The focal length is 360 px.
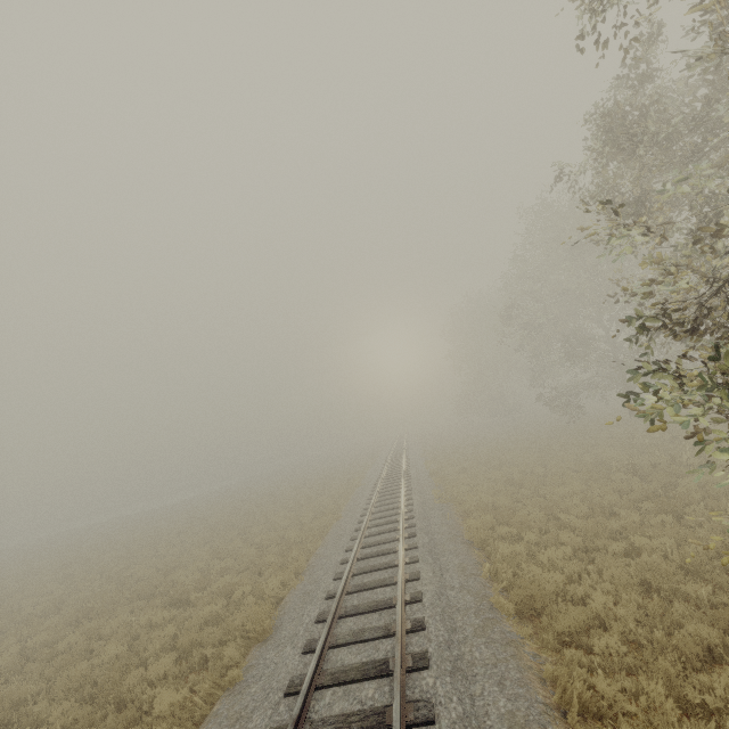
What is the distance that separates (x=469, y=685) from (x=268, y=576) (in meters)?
9.27

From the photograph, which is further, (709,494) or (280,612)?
(709,494)

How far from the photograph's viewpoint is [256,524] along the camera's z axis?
22.8 metres

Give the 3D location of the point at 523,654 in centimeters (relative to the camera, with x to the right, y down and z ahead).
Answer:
(269, 491, 617)

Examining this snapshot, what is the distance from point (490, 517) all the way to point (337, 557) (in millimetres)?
5450

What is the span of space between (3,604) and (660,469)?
30.1 m

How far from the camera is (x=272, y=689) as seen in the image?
21.2 ft

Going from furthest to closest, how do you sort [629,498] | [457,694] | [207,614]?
1. [629,498]
2. [207,614]
3. [457,694]

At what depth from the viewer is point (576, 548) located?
9.60 m

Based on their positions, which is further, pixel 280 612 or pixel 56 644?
pixel 56 644

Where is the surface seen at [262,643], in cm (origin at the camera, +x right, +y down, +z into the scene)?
(-235, 642, 841)

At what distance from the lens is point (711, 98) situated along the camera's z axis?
301 inches

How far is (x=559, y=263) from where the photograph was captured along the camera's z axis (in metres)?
25.7

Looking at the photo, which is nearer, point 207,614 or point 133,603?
point 207,614

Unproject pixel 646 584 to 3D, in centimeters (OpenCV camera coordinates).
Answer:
(592, 462, 765)

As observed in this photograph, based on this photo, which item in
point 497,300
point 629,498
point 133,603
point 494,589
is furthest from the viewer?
point 497,300

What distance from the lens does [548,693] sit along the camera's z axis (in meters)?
5.34

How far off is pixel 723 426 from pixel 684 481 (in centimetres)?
970

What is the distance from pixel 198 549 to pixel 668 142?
78.4 feet

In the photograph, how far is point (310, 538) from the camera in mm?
16031

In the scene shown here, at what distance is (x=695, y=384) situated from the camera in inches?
162
